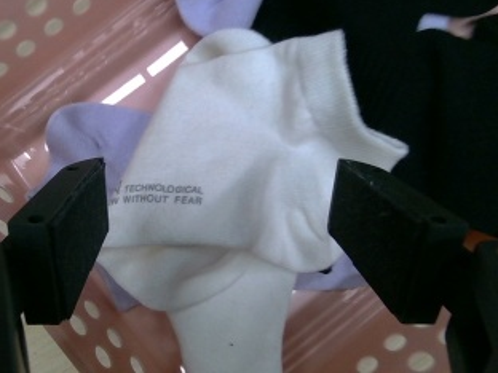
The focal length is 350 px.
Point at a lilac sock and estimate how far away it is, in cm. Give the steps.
Position in the image: (213, 10)
Edge pixels: (181, 13), (256, 13)
Apparent span = 256 - 181 = 75 px
Real span ≈ 3.3 cm
Distance from the camera = focal length * real span / apparent span = 350 * 3.3 / 75 = 15.4 cm
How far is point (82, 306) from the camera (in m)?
0.138
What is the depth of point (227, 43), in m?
0.145
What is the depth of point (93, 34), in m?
0.162
